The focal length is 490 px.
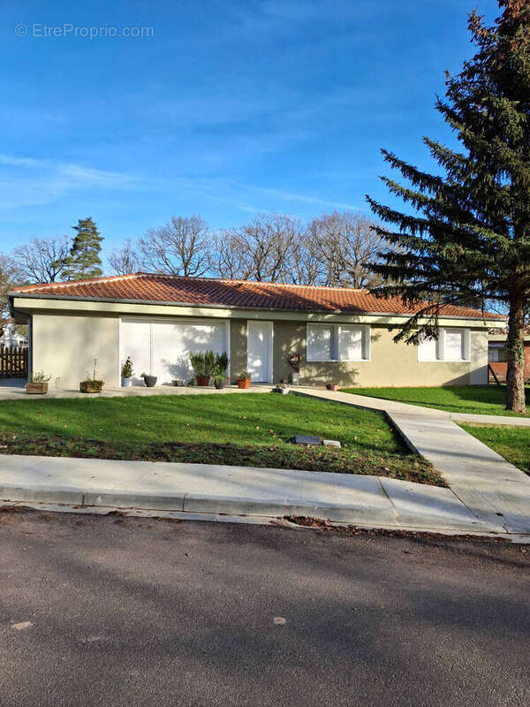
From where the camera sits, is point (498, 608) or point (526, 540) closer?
point (498, 608)

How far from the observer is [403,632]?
290cm

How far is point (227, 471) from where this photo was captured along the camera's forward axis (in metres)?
6.30

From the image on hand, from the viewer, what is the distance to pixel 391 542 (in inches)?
175

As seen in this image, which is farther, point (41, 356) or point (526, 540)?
point (41, 356)

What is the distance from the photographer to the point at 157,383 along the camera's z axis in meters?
16.6

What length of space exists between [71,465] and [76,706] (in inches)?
180

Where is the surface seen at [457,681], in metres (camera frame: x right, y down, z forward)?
(0.96, 1.64, 2.46)

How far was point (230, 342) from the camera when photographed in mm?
17359

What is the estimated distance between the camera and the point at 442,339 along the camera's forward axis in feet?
67.2

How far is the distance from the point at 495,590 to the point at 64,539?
3451 millimetres

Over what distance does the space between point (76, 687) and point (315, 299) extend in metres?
18.6

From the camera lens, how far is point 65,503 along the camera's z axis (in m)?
5.27

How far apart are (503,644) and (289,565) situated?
5.18ft

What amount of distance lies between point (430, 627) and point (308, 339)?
51.2ft

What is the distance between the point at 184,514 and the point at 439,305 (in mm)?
12756

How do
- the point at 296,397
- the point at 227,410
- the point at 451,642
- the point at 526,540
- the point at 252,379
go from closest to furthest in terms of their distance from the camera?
the point at 451,642
the point at 526,540
the point at 227,410
the point at 296,397
the point at 252,379

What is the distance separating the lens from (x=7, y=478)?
18.9 ft

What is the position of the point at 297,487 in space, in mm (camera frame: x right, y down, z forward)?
(373, 1547, 5688)

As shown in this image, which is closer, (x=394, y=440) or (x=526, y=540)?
(x=526, y=540)

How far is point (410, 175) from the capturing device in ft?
45.6

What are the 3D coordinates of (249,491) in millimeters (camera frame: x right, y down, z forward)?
(-172, 1534, 5461)

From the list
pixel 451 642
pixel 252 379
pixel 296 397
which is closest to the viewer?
pixel 451 642
